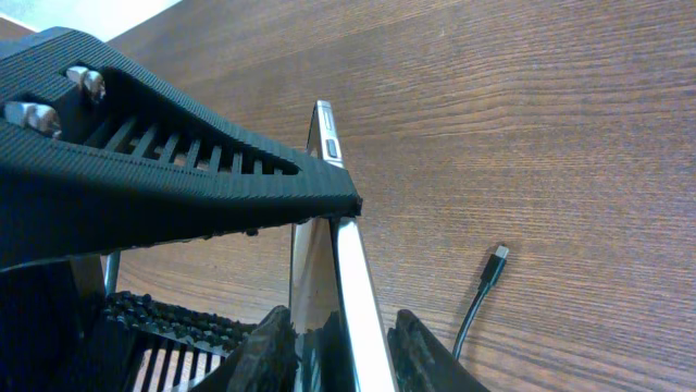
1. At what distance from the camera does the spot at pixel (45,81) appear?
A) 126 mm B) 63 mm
B
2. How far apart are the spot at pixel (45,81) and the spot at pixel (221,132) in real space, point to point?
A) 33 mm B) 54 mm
A
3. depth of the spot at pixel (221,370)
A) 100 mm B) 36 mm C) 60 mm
C
